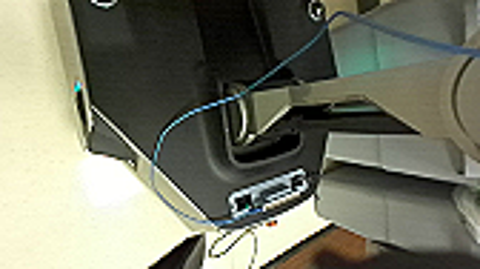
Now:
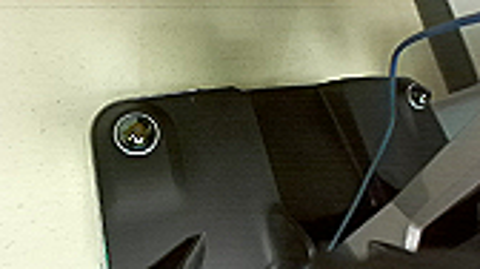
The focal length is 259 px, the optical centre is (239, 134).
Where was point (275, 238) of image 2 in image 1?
[199, 79]
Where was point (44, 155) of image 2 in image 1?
[2, 18]
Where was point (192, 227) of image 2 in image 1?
[143, 63]
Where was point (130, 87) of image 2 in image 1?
out of view
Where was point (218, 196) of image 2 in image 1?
[162, 46]
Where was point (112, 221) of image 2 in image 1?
[87, 48]
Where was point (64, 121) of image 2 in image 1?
out of view
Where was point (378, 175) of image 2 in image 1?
[276, 58]
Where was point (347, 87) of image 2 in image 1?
out of view
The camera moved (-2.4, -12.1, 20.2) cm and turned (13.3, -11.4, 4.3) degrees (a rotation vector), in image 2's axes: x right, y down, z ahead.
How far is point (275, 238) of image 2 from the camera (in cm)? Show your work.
Same point in image 1: (199, 79)
Lens distortion: small
Corrected for the turn = (199, 79) rotated by (-13.3, 11.4, -4.3) degrees = (250, 141)
Disparity in y = 141 - 238 = -97 px
Pixels from centre = 141 - 134 = 7 px
Depth = (focal length · move down - pixels from centre · move ahead) / disparity = (259 · (-12.1) - 7 · 20.2) / (-97) = (-3133.9 - 141.4) / (-97) = -3275.3 / (-97) = 33.8 cm
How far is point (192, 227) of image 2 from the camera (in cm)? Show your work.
Same point in image 1: (143, 63)
Lens distortion: small
Corrected for the turn = (143, 63) rotated by (-13.3, 11.4, -4.3) degrees = (198, 132)
Disparity in y = 132 - 227 = -95 px
Pixels from centre = 132 - 134 = -2 px
Depth = (focal length · move down - pixels from centre · move ahead) / disparity = (259 · (-12.1) - (-2) · 20.2) / (-95) = (-3133.9 - (-40.4)) / (-95) = -3093.5 / (-95) = 32.6 cm
